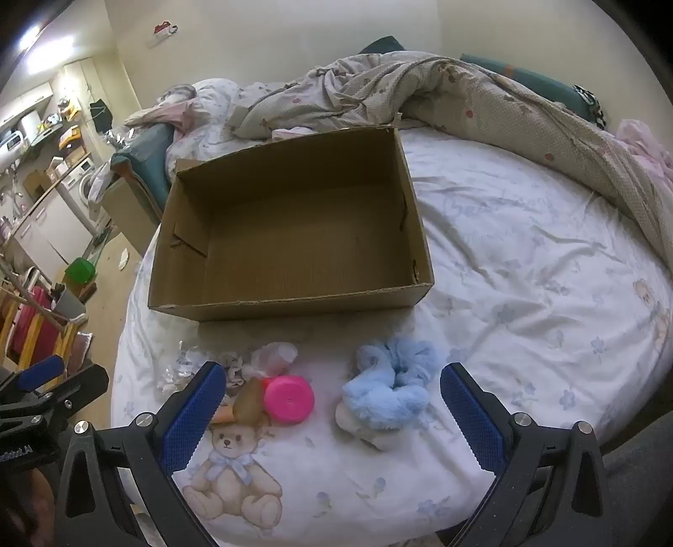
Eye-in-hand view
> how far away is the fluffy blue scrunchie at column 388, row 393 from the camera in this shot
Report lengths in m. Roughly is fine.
0.19
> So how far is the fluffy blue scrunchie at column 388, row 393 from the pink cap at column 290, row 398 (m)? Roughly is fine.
0.09
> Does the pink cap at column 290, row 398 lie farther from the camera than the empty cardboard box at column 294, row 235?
no
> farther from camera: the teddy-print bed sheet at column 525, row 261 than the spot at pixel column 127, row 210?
no
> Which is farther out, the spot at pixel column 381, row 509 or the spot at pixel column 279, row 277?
spot at pixel column 279, row 277
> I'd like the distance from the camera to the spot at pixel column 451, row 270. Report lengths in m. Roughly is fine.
0.31
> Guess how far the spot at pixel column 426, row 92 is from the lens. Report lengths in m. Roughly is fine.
0.55
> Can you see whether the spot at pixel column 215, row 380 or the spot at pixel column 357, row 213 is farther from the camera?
spot at pixel column 357, row 213
